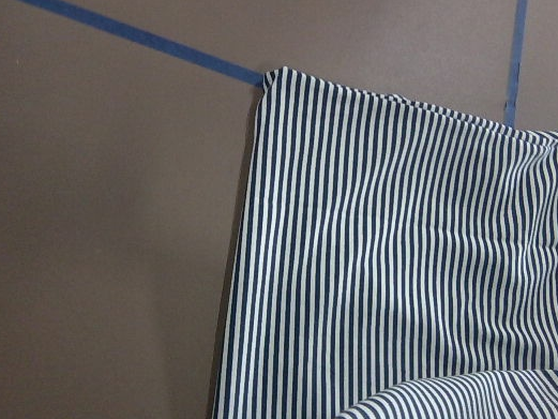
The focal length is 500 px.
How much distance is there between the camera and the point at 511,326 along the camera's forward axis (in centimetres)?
34.4

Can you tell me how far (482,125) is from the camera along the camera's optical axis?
0.363m

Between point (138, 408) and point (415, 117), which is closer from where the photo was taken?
point (138, 408)

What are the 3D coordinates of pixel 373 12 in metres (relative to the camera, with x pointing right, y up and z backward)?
(0.070, 0.147, -0.369)

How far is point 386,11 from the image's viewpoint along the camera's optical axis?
372 mm

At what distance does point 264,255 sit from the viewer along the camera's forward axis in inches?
12.50

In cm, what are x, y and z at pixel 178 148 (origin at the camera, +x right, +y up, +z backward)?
(-6.4, 3.9, -32.1)

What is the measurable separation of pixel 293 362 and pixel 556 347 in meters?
0.192

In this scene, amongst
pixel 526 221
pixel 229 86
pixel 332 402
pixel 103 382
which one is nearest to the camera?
pixel 103 382

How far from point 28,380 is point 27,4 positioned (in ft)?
0.739

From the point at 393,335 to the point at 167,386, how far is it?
0.145m

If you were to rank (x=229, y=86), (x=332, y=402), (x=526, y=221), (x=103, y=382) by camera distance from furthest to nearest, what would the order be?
(x=526, y=221) → (x=229, y=86) → (x=332, y=402) → (x=103, y=382)

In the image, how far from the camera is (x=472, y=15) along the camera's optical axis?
39.2cm

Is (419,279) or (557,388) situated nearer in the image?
(557,388)

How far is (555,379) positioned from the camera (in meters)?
0.290

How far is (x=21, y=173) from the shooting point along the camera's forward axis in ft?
0.973

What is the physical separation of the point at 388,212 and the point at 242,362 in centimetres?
13.9

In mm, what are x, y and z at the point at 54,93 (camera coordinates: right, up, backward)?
(-137, 71, -309)

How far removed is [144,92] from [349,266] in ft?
0.569

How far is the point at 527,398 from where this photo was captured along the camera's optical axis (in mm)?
279

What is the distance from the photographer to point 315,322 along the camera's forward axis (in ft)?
1.033

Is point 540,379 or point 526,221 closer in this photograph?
point 540,379

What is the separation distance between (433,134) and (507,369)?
0.170 meters
